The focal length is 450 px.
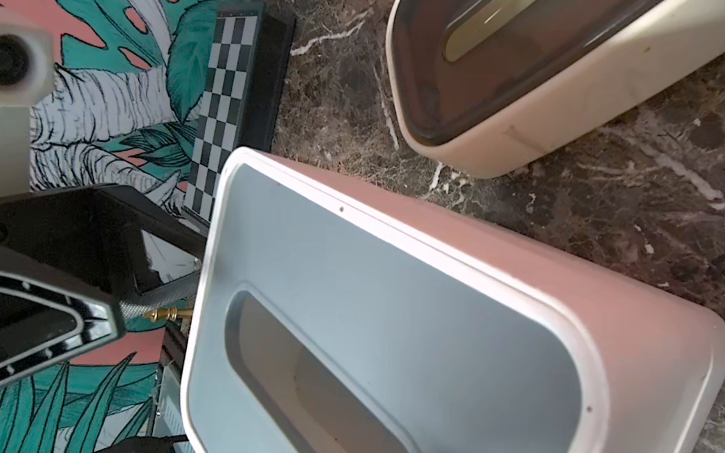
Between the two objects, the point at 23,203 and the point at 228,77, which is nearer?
the point at 23,203

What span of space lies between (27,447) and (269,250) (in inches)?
28.95

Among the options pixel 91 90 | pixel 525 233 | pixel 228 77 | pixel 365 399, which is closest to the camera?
pixel 365 399

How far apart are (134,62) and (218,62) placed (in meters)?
0.128

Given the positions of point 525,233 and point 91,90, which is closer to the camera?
point 525,233

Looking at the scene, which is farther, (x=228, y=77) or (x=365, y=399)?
(x=228, y=77)

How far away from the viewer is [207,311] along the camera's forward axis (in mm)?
208

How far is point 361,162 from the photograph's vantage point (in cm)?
42.9

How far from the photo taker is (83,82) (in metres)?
0.633

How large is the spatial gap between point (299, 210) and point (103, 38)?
0.591 m

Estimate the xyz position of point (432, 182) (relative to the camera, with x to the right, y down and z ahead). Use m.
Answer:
(0.057, -0.031, 0.357)

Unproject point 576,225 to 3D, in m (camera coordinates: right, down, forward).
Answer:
(0.131, -0.001, 0.259)

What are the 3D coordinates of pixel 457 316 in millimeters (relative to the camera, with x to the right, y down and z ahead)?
(22, 19, 100)

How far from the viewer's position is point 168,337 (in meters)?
0.751

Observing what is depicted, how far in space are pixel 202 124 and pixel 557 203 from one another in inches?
18.84

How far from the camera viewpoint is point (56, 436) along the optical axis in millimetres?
712

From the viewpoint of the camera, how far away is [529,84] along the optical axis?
218mm

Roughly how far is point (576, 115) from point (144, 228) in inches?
9.10

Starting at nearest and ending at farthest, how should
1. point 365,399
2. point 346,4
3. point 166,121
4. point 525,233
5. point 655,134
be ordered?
point 365,399 → point 655,134 → point 525,233 → point 346,4 → point 166,121

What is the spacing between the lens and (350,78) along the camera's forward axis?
457mm

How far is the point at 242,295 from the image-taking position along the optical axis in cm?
18.8

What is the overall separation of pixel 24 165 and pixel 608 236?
30.0cm

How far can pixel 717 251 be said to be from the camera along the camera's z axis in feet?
0.654
